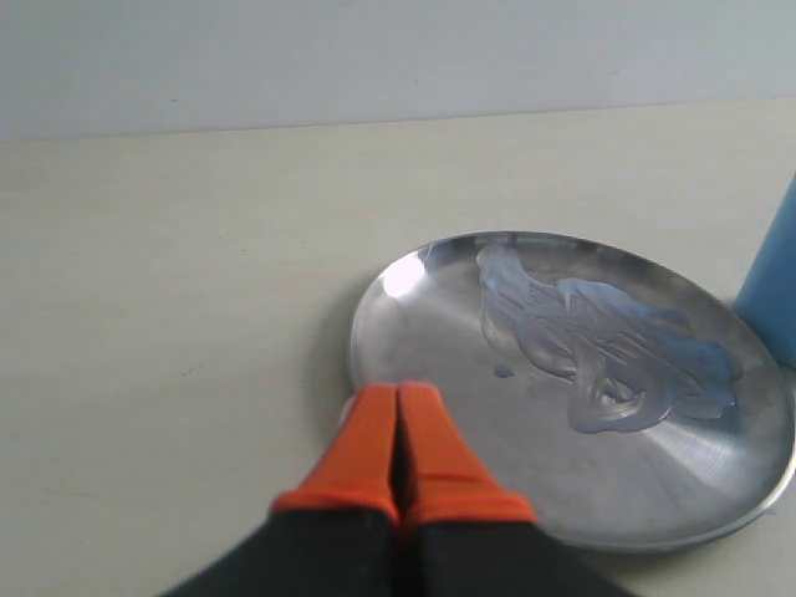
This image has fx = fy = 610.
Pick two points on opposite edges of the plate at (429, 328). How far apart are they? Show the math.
True size ≈ 25.3 cm
Opposite edges: (413, 251), (761, 512)
Size in the image = √((761 - 413)² + (512 - 251)²) = 435 px
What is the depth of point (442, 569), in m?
0.06
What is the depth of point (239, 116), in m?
0.64
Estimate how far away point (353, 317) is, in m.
0.39
